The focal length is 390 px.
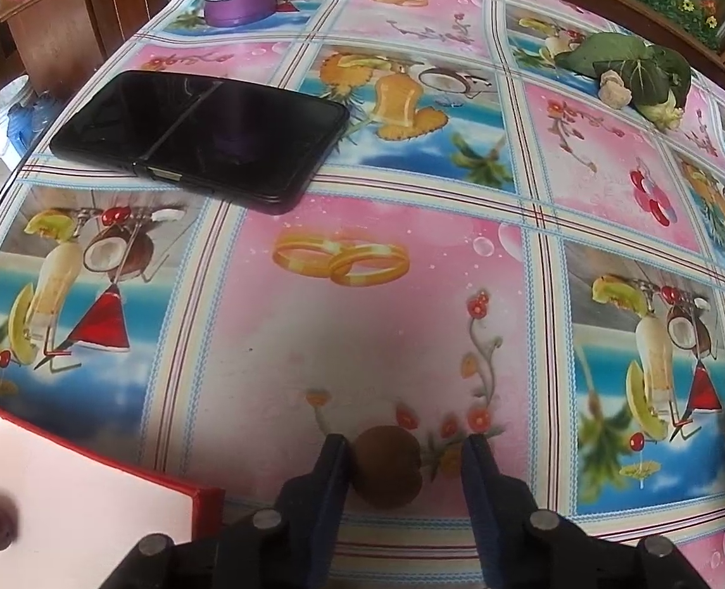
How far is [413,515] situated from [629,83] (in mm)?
361

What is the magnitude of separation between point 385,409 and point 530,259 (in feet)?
0.308

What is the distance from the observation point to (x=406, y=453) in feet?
0.380

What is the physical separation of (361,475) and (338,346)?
0.047 metres

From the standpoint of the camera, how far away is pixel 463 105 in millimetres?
213

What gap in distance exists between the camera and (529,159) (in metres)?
0.196

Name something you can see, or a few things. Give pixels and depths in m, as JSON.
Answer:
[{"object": "brown kiwi", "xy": [388, 467], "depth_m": 0.109}, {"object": "bright fruit-print tablecloth", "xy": [385, 302], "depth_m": 0.149}, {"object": "red-edged white tray", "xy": [94, 479], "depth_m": 0.095}]

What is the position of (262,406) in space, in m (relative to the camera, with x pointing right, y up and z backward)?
(-0.035, -0.038, -0.128)

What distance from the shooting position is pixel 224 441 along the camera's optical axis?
12.1 centimetres

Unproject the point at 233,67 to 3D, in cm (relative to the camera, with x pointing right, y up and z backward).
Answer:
(-8.9, 15.3, -21.8)

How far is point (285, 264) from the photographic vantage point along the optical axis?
153 mm

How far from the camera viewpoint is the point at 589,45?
0.244 m

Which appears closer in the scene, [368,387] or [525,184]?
[368,387]

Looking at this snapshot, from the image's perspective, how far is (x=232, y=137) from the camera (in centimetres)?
17.0

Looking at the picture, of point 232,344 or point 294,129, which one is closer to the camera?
point 232,344

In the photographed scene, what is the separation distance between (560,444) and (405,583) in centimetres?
7.9

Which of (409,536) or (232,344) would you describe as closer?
(409,536)

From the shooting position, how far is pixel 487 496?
3.10 inches
